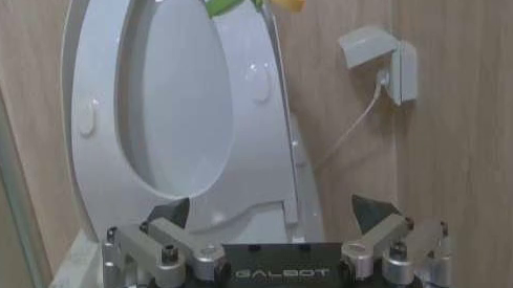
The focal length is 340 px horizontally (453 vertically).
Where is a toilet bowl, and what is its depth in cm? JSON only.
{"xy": [175, 108], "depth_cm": 62.8}
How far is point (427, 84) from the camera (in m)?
0.708
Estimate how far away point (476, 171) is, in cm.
55.6
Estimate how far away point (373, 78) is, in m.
0.908
